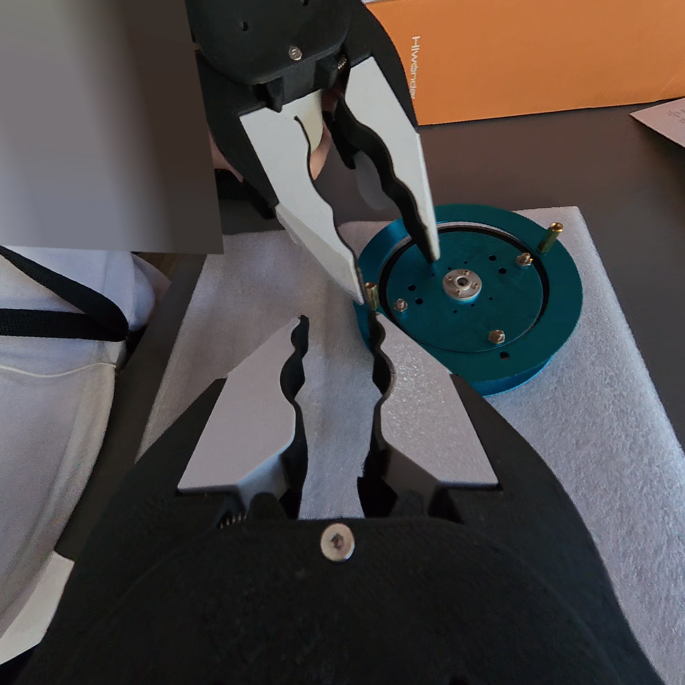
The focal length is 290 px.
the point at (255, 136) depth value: 0.131m.
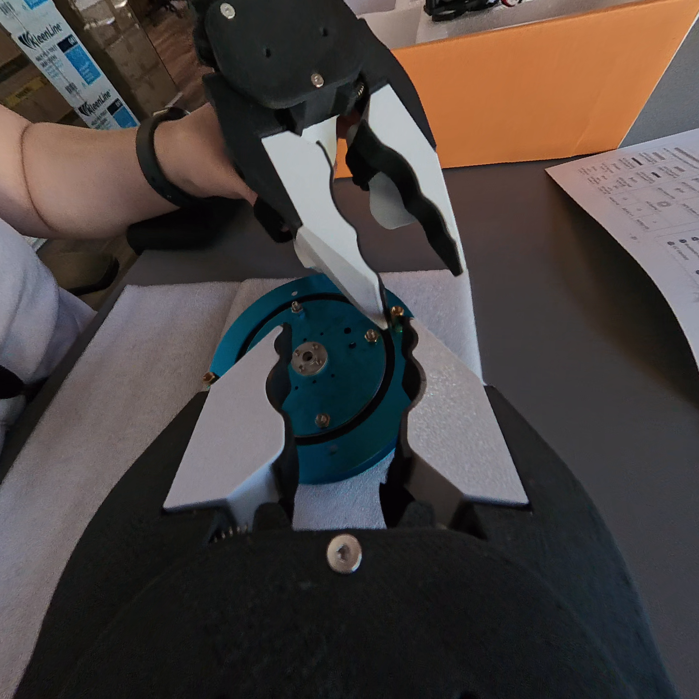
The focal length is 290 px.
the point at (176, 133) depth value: 0.194m.
